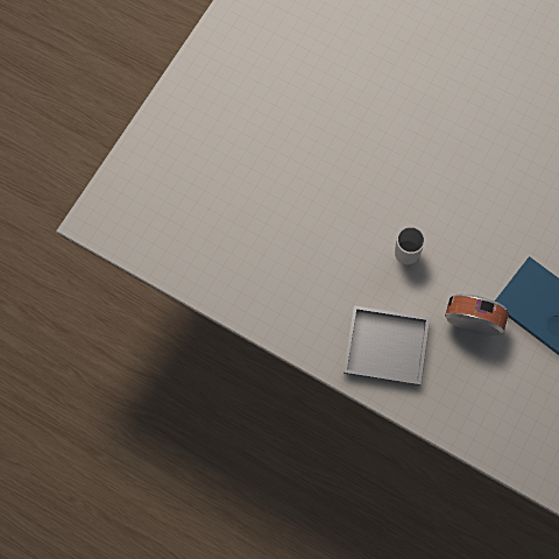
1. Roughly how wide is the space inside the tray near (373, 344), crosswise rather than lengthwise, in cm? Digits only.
8.9
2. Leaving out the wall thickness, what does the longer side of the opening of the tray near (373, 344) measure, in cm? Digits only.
10.2
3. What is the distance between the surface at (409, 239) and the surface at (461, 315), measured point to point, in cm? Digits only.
15.7
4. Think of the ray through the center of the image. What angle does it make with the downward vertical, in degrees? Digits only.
15
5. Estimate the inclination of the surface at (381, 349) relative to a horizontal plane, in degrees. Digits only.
0
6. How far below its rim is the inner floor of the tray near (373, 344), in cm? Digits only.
1.5
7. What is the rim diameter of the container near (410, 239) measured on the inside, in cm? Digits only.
3.7
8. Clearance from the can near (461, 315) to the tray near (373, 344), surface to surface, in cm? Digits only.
2.3
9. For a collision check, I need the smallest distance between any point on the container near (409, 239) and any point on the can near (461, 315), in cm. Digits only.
7.7
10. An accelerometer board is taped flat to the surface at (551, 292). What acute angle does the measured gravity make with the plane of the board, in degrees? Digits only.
90
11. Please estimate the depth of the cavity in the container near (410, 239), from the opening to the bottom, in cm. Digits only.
6.4
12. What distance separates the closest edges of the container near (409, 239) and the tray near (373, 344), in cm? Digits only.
7.8
